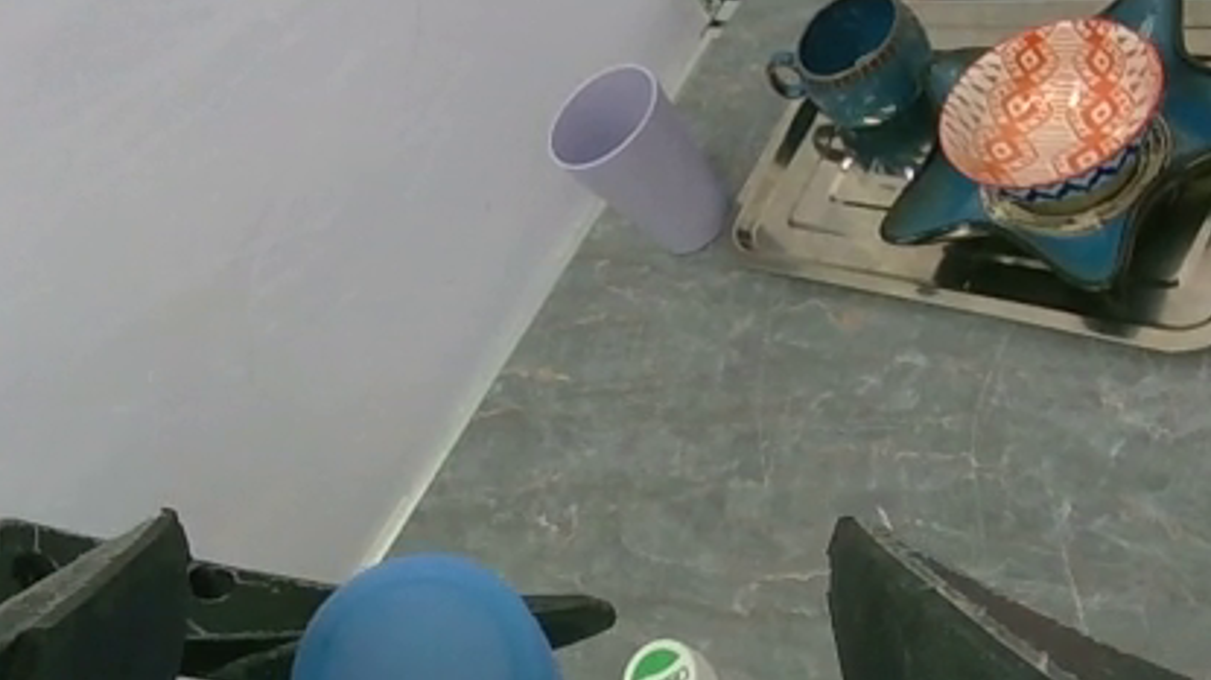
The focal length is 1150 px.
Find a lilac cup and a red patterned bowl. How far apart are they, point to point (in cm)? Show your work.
Lilac cup: at (640, 156), depth ≈ 75.7 cm
Red patterned bowl: at (1054, 106), depth ≈ 67.1 cm
Difference across the image ≈ 23.7 cm
Depth difference = 75.7 - 67.1 = 8.6 cm
Distance = sqrt(difference across the image^2 + depth difference^2) = sqrt(23.7^2 + 8.6^2) = 25.2 cm
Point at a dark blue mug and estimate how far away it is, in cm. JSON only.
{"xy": [859, 56], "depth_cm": 78.6}
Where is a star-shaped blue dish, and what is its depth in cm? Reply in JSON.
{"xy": [1186, 150], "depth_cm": 60.4}
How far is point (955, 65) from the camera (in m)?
0.713
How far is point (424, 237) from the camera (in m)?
0.913
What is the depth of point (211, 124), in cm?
78.2
